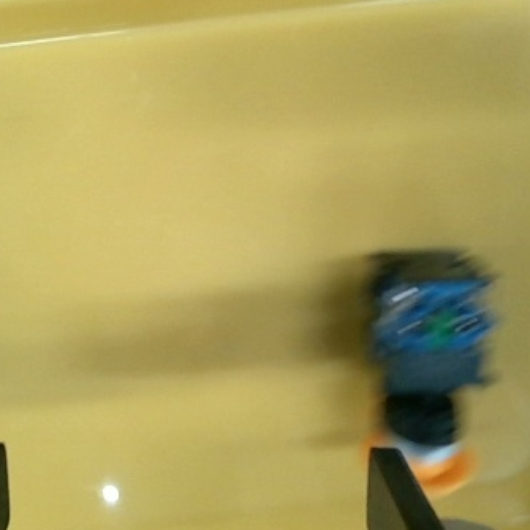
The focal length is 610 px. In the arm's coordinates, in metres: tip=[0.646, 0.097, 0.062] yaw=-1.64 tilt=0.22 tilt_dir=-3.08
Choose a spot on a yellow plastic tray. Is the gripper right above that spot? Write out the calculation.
Yellow plastic tray: pixel (64, 192)
Going straight down, the gripper lands at: (198, 343)
Gap right in the image ≈ -0.043 m
Gap up in the image ≈ 0.059 m
Image right, in the arm's axes = (cos(yaw), sin(yaw)) = (cos(-1.64), sin(-1.64)) = (-0.069, -0.998)
Image up, in the arm's axes = (-sin(yaw), cos(yaw)) = (0.998, -0.069)
Move = gap right · image right + gap up · image up = -0.043 · (-0.069, -0.998) + 0.059 · (0.998, -0.069) = (0.062, 0.039) m
Goal = tip + move = (0.646, 0.097) + (0.062, 0.039) = (0.708, 0.136) m
Length of the move = √(0.062² + 0.039²) = 0.073 m
Lined up (within 0.02 m)? 0.073 ≥ 0.02, so no
